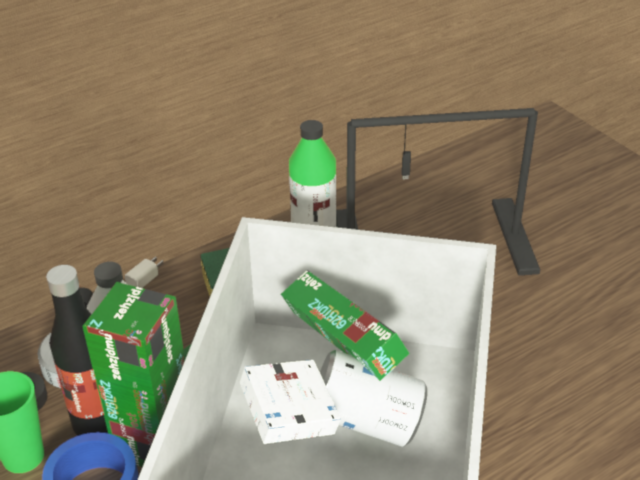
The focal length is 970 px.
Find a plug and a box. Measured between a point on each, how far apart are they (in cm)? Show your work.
Plug: at (143, 273), depth ≈ 130.6 cm
Box: at (345, 324), depth ≈ 104.7 cm
Offset across the image ≈ 26.9 cm
Depth offset = 130.6 - 104.7 = 25.9 cm
Straight-line distance = √(offset across the image² + depth offset²) = √(26.9² + 25.9²) = 37.3 cm
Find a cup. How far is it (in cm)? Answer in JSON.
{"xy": [19, 424], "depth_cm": 103.1}
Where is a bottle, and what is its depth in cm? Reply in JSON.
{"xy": [74, 353], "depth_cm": 103.0}
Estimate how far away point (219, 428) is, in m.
1.125
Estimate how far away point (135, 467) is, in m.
1.036
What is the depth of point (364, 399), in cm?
100.5
